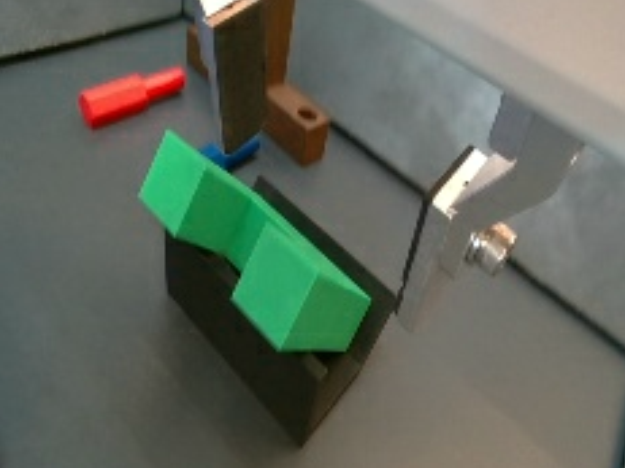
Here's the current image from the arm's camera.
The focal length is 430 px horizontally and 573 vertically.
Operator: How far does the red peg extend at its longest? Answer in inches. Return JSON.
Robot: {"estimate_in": 4.1}
